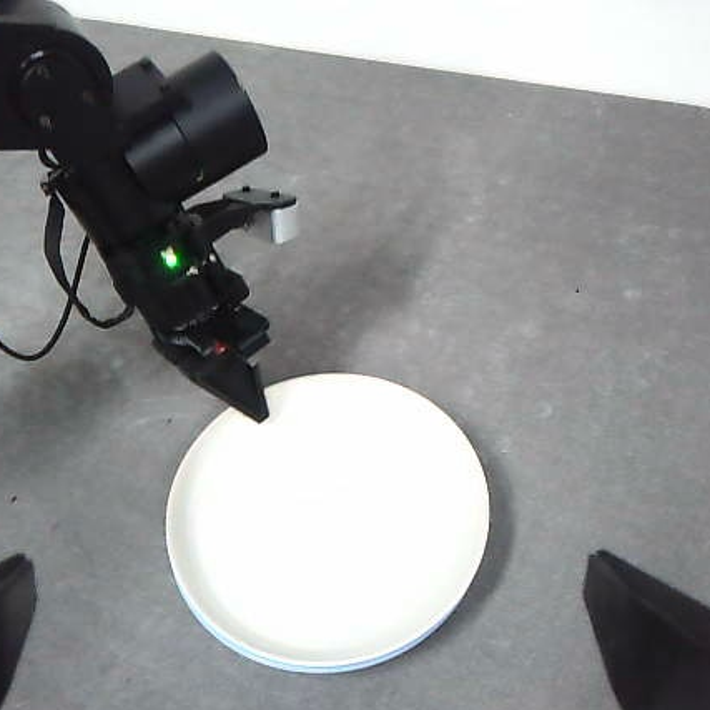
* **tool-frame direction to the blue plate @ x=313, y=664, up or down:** down
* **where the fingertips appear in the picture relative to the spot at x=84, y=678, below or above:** above
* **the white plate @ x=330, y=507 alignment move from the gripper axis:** right: 1.4 centimeters / down: 18.0 centimeters
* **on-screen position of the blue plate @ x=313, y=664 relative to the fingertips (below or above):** below
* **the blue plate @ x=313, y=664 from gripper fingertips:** 32.6 centimeters
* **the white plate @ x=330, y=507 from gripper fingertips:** 38.2 centimeters
